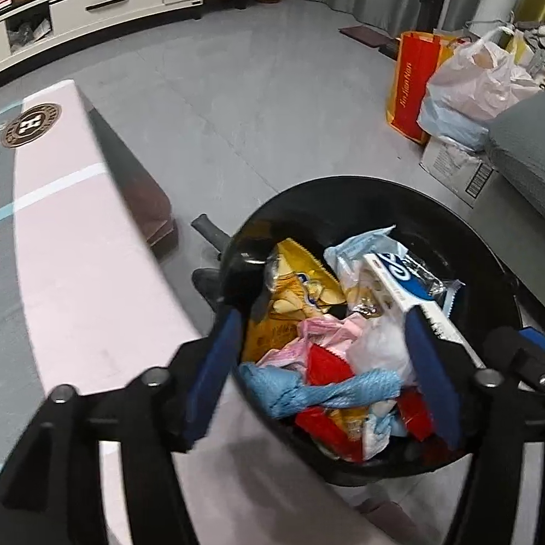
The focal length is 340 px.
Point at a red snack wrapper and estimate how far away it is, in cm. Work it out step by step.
Position in the image: (326, 368)
Edges: (306, 364), (348, 364)
Span in the image = 348 − 306 = 42 px
Real span ≈ 3.4 cm
Depth = focal length × real span ÷ span in the image = 340 × 3.4 ÷ 42 = 27.5 cm
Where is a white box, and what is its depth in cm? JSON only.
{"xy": [463, 171], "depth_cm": 89.2}
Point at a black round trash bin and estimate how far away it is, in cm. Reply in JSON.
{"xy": [326, 210], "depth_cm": 28.5}
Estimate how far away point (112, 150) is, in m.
0.44
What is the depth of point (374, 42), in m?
1.65
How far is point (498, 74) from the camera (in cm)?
66.8
